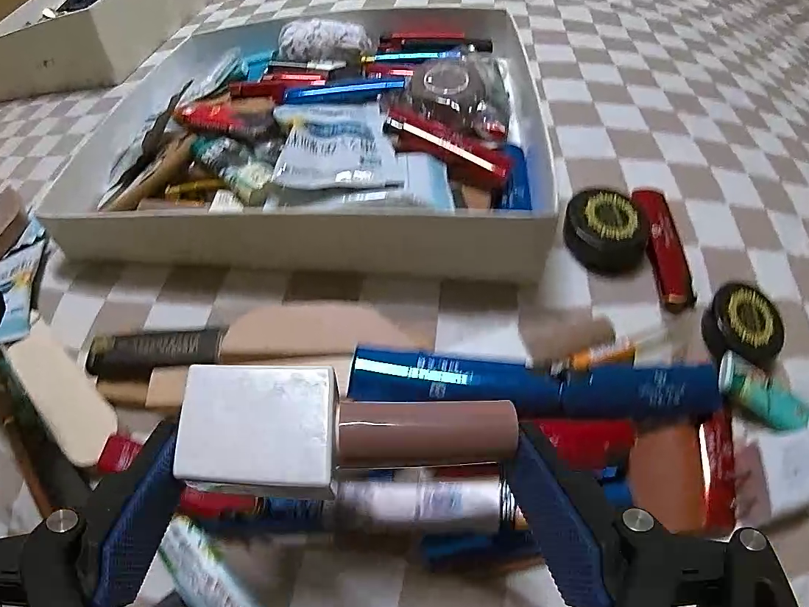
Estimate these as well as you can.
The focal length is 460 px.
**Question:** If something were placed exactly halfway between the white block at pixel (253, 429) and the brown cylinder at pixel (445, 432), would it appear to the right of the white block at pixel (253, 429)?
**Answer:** Yes

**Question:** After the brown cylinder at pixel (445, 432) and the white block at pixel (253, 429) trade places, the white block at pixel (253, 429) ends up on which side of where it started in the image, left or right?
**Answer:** Right

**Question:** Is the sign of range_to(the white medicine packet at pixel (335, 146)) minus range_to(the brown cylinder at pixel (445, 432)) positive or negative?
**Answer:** Positive

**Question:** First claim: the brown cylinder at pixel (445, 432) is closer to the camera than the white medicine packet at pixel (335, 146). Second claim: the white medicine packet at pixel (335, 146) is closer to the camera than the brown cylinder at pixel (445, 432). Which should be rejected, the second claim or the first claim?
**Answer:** The second claim

